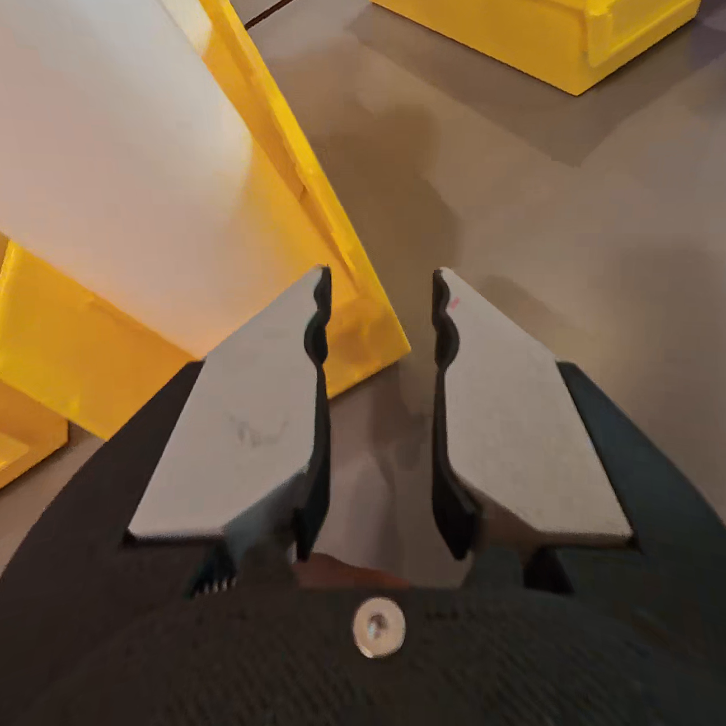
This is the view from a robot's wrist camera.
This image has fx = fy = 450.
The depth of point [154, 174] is 11 centimetres.
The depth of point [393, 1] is 33 centimetres.
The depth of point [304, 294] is 12 centimetres.
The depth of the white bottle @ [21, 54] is 8 centimetres.
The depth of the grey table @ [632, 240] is 18 centimetres.
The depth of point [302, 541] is 8 centimetres.
